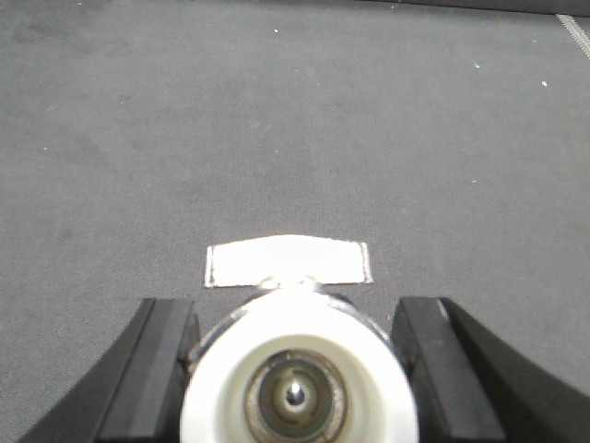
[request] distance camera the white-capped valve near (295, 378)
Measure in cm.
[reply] The camera is 9.9cm from the white-capped valve near (295, 378).
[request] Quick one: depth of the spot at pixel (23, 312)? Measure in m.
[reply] About 0.388m from the camera.
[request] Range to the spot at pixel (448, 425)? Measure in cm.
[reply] Depth: 7.4cm.
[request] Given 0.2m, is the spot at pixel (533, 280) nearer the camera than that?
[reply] no
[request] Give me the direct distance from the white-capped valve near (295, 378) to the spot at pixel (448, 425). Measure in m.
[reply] About 0.035m, straight-line.
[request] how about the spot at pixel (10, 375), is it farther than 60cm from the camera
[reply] no
